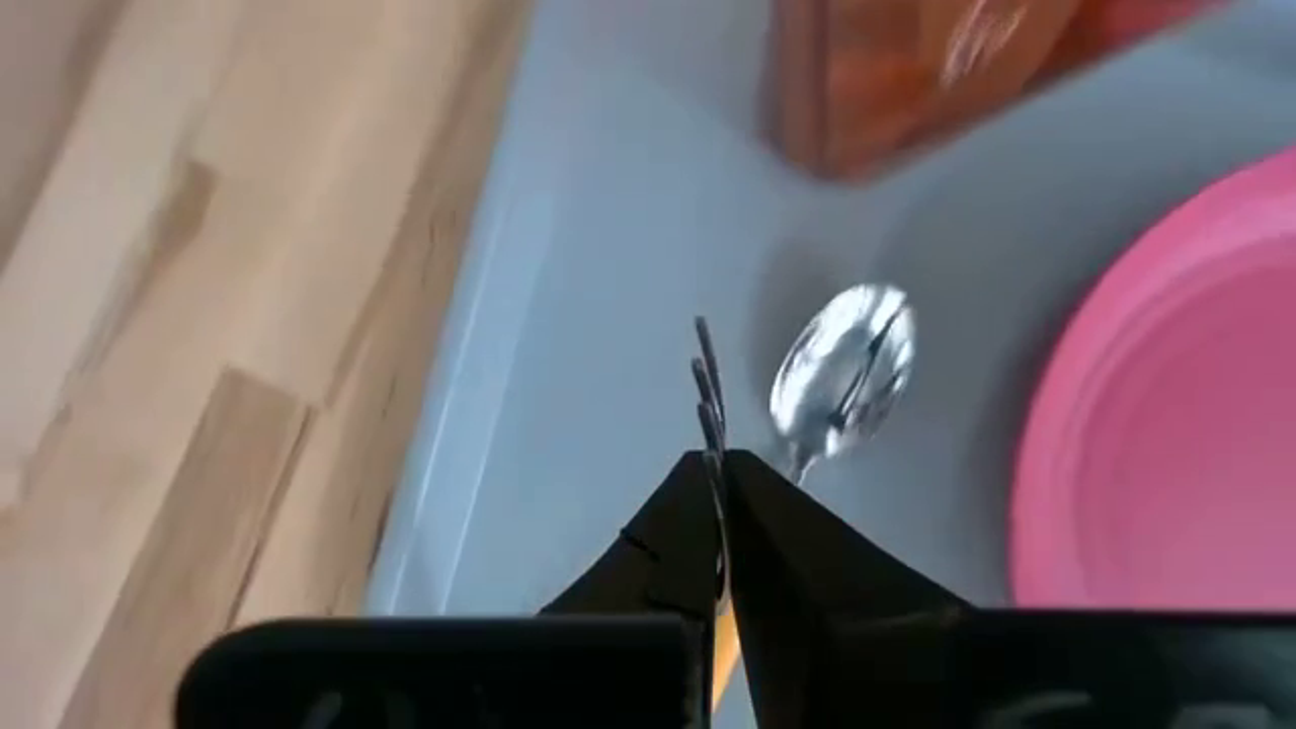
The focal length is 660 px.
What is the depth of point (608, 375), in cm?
23.4
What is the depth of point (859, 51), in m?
0.231
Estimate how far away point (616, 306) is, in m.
0.233
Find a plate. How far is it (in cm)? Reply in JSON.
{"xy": [1155, 489], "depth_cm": 22.4}
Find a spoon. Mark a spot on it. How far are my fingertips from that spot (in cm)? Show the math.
Where the fingertips would meet: at (723, 478), depth ~ 10.9 cm
Spoon: at (847, 363), depth ~ 23.3 cm
Ahead = object depth - fingertip depth = 23.3 - 10.9 = 12.4 cm
Right of the fingertips ~ 5.6 cm
Down from the fingertips ~ -1.9 cm
Total distance = sqrt(ahead**2 + right**2 + down**2) = sqrt(12.4**2 + 5.6**2 + (-1.9)**2) = 13.7 cm
